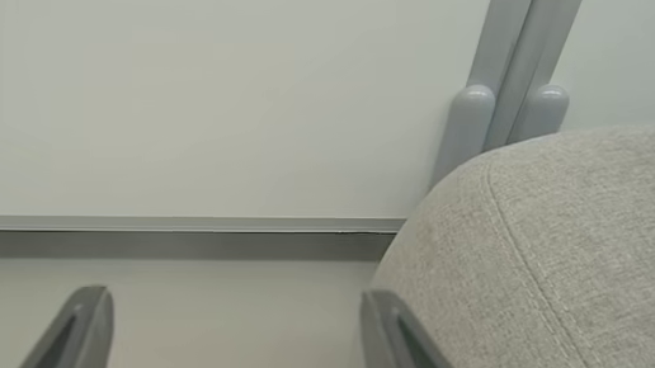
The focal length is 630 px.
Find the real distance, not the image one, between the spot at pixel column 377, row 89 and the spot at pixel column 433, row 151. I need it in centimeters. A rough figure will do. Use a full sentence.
Taking depth into account, the spot at pixel column 377, row 89 and the spot at pixel column 433, row 151 are 9 centimeters apart.
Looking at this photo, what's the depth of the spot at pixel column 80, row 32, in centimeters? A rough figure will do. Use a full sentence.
The estimated depth of the spot at pixel column 80, row 32 from the camera is 50 centimeters.
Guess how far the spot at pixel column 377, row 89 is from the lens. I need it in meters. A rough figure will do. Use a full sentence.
In camera coordinates, the spot at pixel column 377, row 89 has a depth of 0.57 meters.
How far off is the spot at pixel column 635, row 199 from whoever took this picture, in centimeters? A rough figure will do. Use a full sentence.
The spot at pixel column 635, row 199 lies at roughly 28 centimeters from the camera.
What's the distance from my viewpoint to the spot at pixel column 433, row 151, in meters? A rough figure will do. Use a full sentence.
The z-distance from the camera to the spot at pixel column 433, row 151 is 0.62 meters.
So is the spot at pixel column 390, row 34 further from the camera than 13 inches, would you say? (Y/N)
Y
